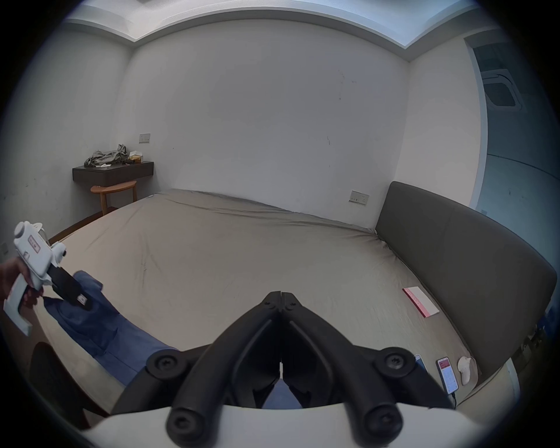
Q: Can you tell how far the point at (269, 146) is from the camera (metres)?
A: 1.23 m
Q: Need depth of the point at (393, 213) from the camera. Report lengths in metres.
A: 1.14 m
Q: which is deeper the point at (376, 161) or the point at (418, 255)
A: The point at (376, 161)
